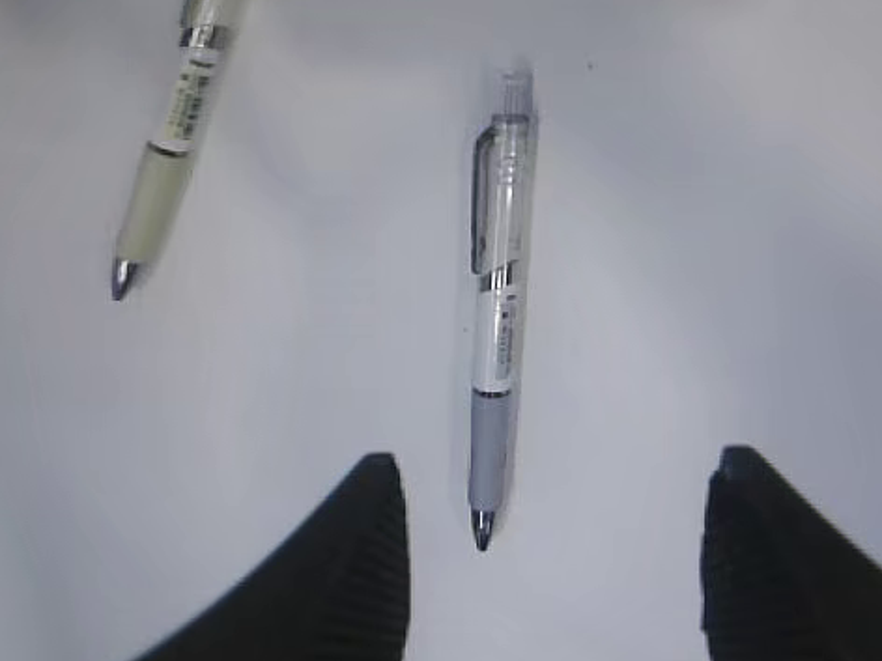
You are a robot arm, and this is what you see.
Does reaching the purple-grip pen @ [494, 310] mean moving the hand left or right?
Left.
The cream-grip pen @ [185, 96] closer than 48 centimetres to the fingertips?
Yes.
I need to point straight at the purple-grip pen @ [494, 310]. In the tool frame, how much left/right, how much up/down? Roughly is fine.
0.01 metres to the left and 0.05 metres down.
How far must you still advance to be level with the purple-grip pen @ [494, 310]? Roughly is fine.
Around 0.15 metres.
